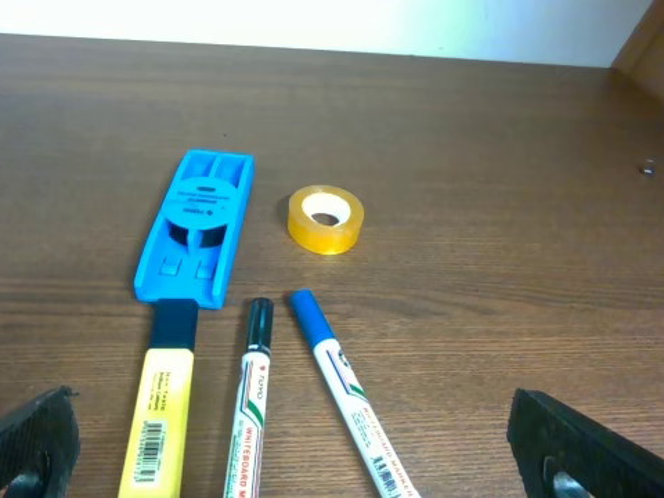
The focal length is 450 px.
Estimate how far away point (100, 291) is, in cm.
27.7
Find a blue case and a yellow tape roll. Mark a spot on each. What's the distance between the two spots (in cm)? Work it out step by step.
Blue case: pixel (186, 262), depth ≈ 28.9 cm
Yellow tape roll: pixel (324, 202), depth ≈ 33.6 cm
Offset across the image ≈ 10.1 cm
Depth offset = 33.6 - 28.9 = 4.7 cm
Straight-line distance = sqrt(offset across the image^2 + depth offset^2) = sqrt(10.1^2 + 4.7^2) = 11.1 cm
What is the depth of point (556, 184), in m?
0.41
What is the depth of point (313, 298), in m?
0.28
